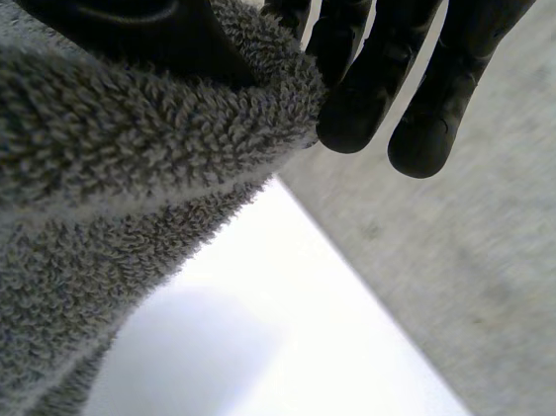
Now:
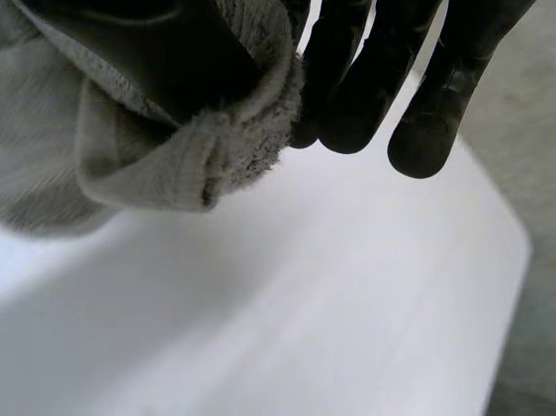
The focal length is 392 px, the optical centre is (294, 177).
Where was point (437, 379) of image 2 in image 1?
out of view
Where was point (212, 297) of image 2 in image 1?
out of view
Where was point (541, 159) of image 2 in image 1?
[526, 393]
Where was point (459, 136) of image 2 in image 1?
[427, 362]
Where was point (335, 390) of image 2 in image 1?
out of view
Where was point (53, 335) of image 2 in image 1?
out of view
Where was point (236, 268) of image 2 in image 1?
out of view
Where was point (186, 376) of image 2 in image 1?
out of view
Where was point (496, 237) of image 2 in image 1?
out of view
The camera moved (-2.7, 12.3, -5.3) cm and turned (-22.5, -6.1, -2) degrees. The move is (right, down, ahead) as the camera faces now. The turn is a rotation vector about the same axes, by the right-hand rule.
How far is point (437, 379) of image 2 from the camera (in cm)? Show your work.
Match in image 1: out of view, so can't triangulate
Depth ≈ 43.4 cm
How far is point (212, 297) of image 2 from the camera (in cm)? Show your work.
Match in image 1: out of view, so can't triangulate
Depth ≈ 32.3 cm
